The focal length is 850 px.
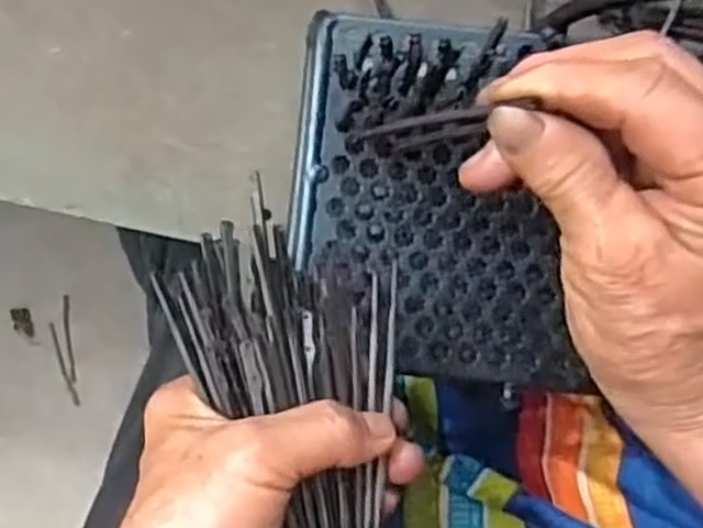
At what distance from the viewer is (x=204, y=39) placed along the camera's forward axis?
0.423 meters

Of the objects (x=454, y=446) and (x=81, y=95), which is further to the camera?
(x=454, y=446)

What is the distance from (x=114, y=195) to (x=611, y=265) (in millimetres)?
249

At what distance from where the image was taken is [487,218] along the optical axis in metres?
0.363

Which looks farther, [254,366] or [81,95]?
[81,95]

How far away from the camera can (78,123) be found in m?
0.415

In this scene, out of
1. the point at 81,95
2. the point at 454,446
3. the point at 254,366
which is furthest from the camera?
the point at 454,446

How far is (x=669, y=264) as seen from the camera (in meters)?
0.256

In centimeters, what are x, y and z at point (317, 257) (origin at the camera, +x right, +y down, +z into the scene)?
(-1.5, -0.2, 34.7)

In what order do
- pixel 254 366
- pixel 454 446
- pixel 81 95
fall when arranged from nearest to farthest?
pixel 254 366 < pixel 81 95 < pixel 454 446

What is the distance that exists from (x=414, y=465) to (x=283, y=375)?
0.056 m

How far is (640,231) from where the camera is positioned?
0.857ft

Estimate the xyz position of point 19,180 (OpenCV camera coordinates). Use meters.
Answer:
(-0.169, -0.043, 0.412)

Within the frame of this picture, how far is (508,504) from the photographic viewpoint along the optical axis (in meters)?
0.427

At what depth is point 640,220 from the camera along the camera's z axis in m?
0.263

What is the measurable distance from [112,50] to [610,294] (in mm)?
272

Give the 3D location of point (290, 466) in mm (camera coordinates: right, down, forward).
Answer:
(-20, 65, 273)

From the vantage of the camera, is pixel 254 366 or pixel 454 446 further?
pixel 454 446

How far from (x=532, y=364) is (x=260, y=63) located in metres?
0.195

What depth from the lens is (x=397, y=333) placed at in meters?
0.354

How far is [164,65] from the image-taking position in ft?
1.374

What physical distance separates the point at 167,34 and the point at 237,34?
0.035 metres

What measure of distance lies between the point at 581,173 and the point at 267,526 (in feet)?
0.472
